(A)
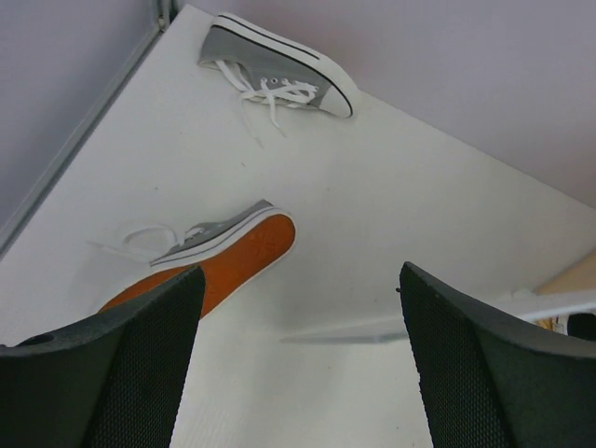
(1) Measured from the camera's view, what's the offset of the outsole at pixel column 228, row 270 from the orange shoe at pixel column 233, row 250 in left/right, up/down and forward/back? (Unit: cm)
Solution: 0.6cm to the left / 2.4cm down / 0.3cm forward
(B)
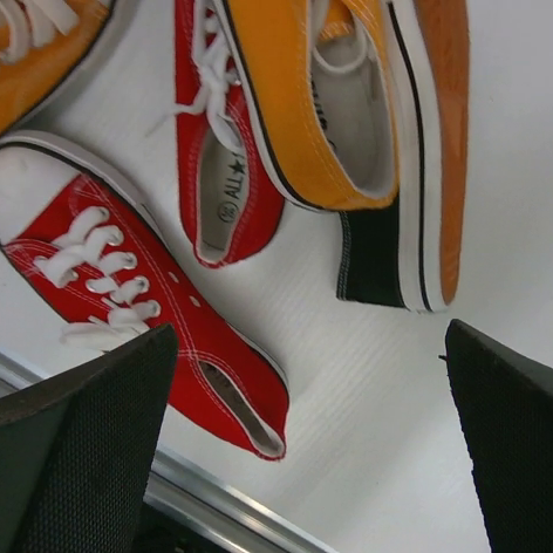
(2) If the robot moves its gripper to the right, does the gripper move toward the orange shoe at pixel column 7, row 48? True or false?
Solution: false
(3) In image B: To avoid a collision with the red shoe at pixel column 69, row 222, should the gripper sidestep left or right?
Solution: right
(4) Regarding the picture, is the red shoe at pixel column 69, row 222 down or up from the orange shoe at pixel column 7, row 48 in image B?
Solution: down
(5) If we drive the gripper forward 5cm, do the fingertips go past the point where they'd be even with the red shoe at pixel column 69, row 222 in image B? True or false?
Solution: false
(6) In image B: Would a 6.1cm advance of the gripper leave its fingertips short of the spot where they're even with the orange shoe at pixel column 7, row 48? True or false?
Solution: true
